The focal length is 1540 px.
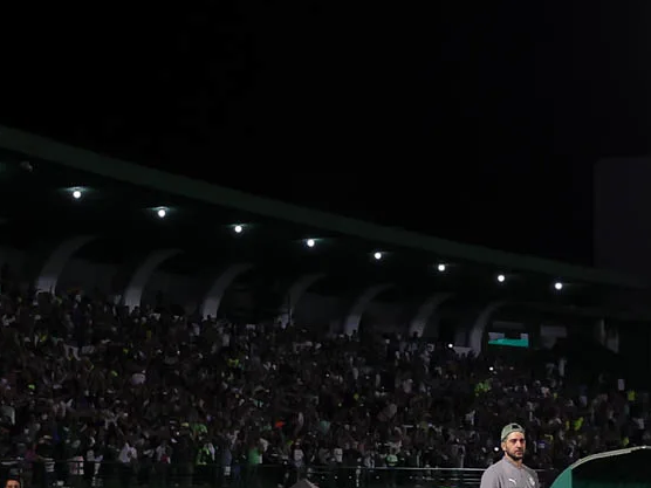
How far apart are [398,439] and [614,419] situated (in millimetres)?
16007

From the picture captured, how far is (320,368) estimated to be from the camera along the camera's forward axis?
5232 centimetres

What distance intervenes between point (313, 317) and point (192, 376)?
1564cm

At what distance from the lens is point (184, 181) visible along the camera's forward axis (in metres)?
45.1

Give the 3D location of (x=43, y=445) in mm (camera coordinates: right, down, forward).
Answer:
(-6232, 4456, 33712)

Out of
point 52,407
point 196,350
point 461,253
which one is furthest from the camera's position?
point 461,253

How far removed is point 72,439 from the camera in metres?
36.7

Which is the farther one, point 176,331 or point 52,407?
point 176,331

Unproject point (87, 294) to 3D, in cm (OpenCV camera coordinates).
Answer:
(-764, 161, 4908)

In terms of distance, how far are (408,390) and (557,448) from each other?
589cm

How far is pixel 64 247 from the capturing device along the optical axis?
47.6 m

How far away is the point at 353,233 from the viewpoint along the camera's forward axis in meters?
52.4

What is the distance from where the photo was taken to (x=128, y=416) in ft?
132

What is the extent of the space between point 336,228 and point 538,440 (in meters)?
11.5

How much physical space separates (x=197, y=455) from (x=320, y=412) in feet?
36.1

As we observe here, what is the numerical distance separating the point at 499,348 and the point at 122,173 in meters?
31.9

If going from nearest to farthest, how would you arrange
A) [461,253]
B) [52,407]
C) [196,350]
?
1. [52,407]
2. [196,350]
3. [461,253]

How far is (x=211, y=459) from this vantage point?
132 feet

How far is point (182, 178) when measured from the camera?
45.0 metres

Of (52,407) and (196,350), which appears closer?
(52,407)

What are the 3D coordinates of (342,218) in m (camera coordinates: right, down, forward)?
(0.56, -0.86, 52.25)

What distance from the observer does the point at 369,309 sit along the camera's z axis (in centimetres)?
6385
